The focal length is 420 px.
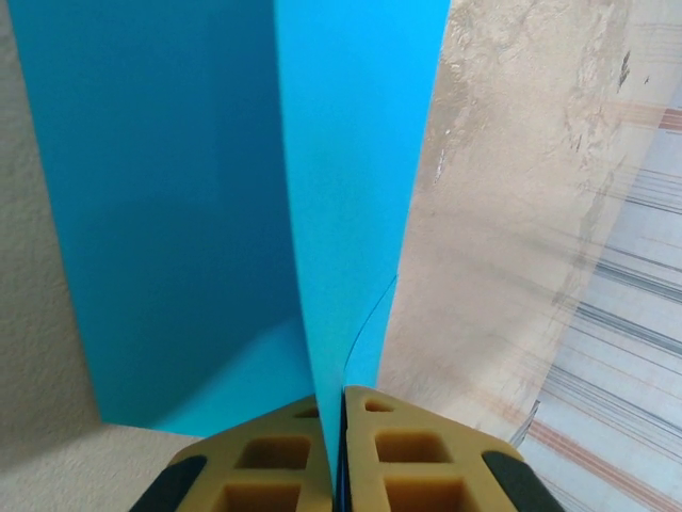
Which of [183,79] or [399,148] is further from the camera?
[399,148]

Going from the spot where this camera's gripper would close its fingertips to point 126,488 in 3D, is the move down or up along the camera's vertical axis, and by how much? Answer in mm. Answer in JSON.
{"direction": "down", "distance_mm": 19}

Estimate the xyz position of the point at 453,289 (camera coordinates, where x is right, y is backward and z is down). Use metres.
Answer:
(0.056, -0.200, 0.017)

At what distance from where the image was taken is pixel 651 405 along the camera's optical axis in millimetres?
595

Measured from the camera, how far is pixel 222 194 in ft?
0.260

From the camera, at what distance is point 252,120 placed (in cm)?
7.6

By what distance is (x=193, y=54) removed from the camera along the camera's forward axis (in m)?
0.066

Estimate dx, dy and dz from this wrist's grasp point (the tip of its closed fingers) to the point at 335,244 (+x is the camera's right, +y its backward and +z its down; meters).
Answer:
(-0.001, -0.014, -0.036)

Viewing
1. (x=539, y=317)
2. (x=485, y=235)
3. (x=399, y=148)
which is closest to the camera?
(x=399, y=148)

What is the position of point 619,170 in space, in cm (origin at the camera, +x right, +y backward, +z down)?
(30.0, -43.6, -8.8)

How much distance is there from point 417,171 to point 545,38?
9.5 centimetres

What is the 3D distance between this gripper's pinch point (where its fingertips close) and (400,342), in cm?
8.6

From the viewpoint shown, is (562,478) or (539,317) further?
(562,478)

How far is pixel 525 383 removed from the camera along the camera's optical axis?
0.502 m

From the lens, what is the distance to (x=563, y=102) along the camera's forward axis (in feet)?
0.720

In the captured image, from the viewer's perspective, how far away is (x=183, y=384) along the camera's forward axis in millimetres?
91

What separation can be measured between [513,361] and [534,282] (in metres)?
0.097

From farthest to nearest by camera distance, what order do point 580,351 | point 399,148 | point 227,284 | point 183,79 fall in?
point 580,351
point 399,148
point 227,284
point 183,79

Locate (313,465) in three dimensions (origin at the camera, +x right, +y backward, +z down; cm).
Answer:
(-0.3, -6.1, 3.1)

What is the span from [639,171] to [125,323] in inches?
27.33

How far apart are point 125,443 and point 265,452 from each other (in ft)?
0.123

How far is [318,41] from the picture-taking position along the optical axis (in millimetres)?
81

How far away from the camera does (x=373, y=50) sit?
9.6cm

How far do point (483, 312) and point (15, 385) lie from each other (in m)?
0.232

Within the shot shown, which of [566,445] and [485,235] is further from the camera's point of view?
[566,445]

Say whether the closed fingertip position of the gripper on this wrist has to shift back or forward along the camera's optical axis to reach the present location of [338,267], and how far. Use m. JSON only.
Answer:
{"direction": "forward", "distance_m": 0.019}

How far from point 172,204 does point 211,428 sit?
2.23 inches
